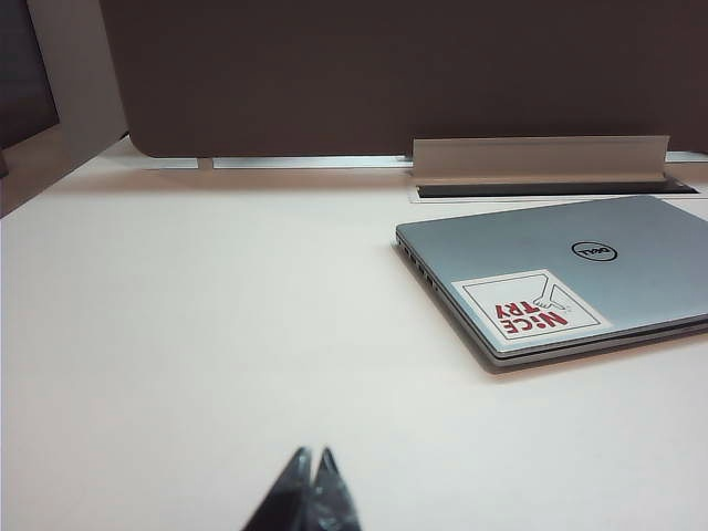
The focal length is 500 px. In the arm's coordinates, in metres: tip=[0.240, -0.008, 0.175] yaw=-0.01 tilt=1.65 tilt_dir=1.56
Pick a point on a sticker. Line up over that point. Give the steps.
Sticker: pixel (530, 308)
Spot straight below the gripper: below the image
Gap right in the image ≈ 0.137 m
Gap up in the image ≈ 0.284 m
Image right, in the arm's axes = (cos(yaw), sin(yaw)) = (cos(-0.01), sin(-0.01)) = (1.000, -0.010)
Image up, in the arm's axes = (-sin(yaw), cos(yaw)) = (0.010, 1.000)
Move = gap right × image right + gap up × image up = 0.137 × (1.000, -0.010) + 0.284 × (0.010, 1.000) = (0.140, 0.283) m
Target = tip + move = (0.240, -0.008) + (0.140, 0.283) = (0.380, 0.275) m
Length of the move = √(0.140² + 0.283²) = 0.316 m
Lined up to begin with (within 0.02 m)? 0.316 ≥ 0.02, so no
